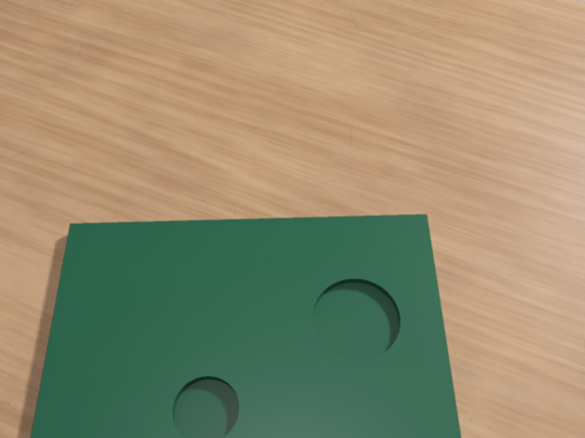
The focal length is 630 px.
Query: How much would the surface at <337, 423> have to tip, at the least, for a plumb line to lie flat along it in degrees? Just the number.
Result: 90
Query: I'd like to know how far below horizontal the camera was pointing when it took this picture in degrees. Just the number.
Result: 59
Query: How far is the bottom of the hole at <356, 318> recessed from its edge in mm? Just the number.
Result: 5
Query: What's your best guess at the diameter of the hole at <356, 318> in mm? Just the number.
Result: 42
